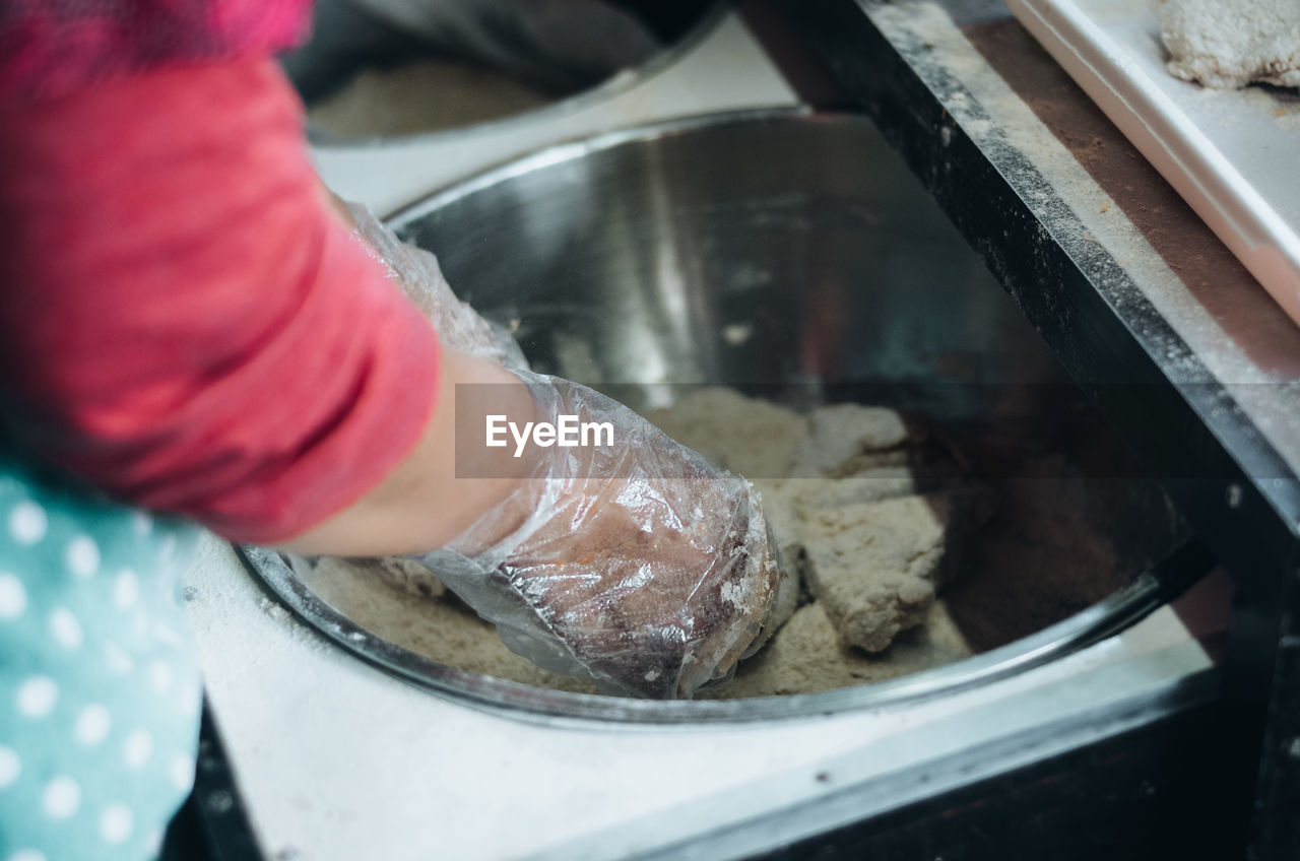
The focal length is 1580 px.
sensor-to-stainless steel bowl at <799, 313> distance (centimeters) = 76
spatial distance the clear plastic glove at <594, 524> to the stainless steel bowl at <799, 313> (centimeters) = 27
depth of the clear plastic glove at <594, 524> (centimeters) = 52
